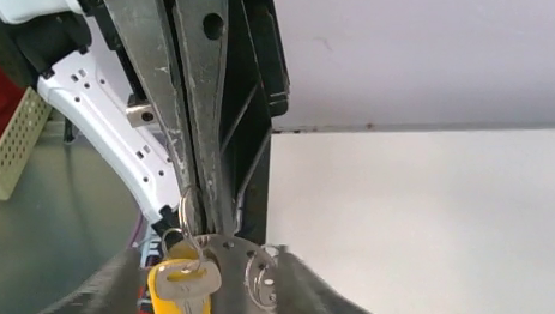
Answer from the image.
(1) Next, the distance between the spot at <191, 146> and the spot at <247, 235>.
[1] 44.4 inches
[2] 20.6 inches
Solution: 2
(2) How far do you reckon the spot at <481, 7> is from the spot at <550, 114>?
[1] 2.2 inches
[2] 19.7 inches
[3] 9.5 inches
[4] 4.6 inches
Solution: 3
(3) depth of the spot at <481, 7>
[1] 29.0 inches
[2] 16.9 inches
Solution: 1
